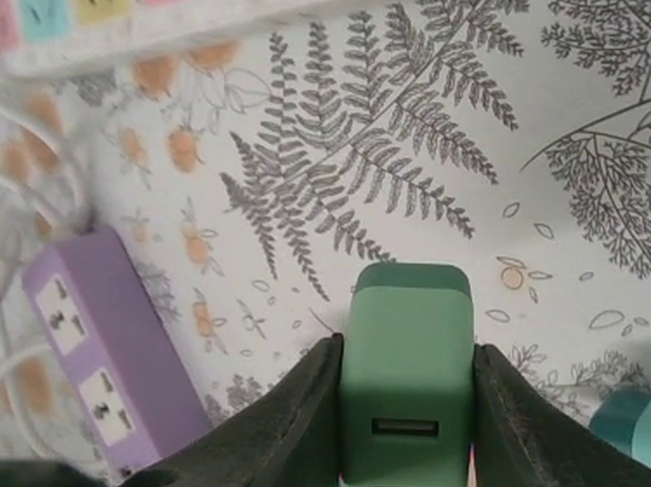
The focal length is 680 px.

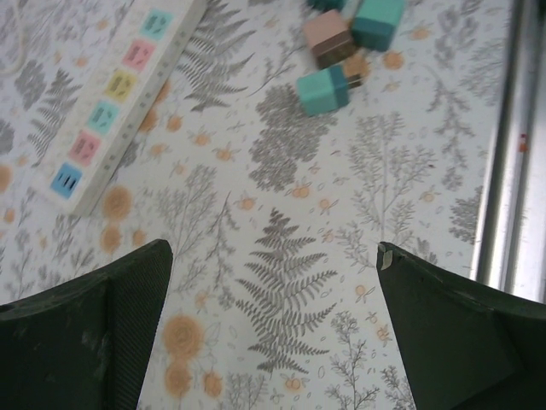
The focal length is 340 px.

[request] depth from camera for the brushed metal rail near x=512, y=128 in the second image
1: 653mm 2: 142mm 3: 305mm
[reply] 3
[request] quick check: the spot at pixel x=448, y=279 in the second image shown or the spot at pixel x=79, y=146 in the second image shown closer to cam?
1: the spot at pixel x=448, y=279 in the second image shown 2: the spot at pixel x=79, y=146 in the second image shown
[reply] 1
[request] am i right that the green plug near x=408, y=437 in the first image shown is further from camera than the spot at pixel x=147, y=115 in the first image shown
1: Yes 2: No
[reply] 2
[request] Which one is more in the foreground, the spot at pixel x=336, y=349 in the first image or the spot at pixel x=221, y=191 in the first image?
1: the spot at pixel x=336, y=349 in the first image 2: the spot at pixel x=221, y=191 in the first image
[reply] 1
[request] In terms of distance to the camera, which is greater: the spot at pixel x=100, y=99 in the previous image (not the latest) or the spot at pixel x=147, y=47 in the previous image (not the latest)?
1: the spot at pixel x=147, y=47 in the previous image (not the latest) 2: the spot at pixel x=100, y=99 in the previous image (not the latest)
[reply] 2
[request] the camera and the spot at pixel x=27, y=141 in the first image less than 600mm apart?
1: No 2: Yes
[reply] 2
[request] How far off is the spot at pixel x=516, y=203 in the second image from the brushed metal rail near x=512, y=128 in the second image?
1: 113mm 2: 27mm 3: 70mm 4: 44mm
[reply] 3
